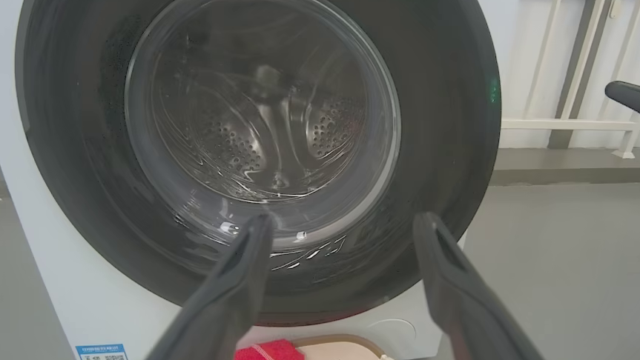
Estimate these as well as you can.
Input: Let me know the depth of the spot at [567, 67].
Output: 131.4 centimetres
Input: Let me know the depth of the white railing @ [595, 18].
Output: 121.6 centimetres
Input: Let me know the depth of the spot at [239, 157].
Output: 47.5 centimetres
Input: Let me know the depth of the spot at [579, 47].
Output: 127.7 centimetres
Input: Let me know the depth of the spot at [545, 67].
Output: 131.9 centimetres
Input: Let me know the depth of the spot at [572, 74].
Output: 130.6 centimetres
